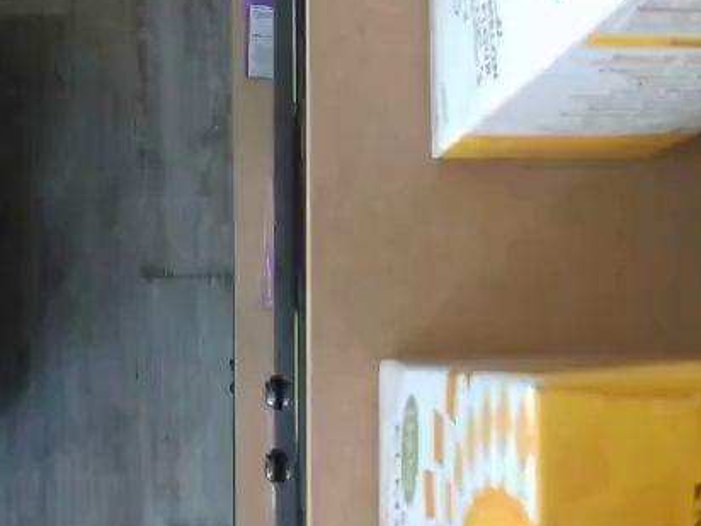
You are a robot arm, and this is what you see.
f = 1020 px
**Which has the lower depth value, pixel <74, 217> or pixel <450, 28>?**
The nearer one is pixel <450, 28>.

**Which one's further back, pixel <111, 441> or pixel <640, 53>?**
Pixel <111, 441> is further.

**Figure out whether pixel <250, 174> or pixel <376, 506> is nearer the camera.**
It's pixel <376, 506>.

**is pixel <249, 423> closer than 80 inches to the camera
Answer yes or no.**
yes

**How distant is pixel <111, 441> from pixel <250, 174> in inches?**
11.1 inches or so.

